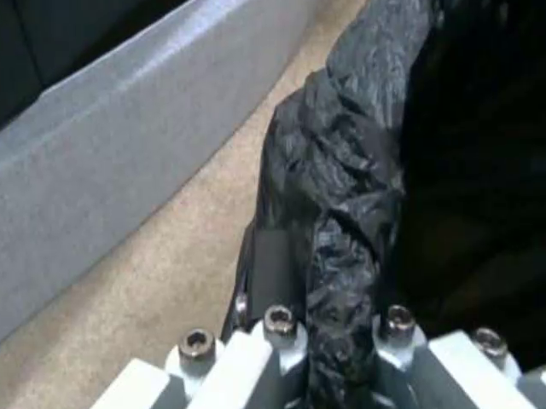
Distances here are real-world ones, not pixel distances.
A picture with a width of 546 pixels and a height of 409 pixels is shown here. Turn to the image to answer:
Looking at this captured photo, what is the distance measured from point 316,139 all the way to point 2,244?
427mm

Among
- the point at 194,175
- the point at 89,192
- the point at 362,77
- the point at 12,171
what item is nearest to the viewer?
the point at 362,77

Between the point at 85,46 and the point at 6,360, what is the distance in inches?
11.23

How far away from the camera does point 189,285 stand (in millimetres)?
538

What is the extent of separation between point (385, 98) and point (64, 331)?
49.3cm

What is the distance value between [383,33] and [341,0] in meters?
0.853

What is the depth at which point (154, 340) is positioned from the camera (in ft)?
1.629

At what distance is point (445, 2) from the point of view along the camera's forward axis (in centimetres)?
13.0

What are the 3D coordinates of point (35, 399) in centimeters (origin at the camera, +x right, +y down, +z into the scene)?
(-26.3, 16.2, 45.4)

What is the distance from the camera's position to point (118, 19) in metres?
0.473

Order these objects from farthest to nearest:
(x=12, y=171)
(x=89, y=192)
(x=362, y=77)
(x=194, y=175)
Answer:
(x=194, y=175), (x=89, y=192), (x=12, y=171), (x=362, y=77)

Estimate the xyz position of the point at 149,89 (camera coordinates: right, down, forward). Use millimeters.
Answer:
(-146, -103, 497)

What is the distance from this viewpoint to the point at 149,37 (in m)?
0.501

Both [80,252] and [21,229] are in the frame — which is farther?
[80,252]

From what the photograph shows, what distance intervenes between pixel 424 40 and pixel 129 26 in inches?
17.21

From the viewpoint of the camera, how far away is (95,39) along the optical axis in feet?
1.505

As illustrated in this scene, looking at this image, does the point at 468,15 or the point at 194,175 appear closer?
the point at 468,15

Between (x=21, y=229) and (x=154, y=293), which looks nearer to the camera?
(x=21, y=229)

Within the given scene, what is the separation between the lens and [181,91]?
21.25 inches

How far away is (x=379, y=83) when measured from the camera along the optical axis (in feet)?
0.395

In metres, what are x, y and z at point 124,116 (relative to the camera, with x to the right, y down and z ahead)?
(-0.171, -0.077, 0.484)

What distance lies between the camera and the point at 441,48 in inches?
5.34

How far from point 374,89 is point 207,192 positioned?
0.517 meters
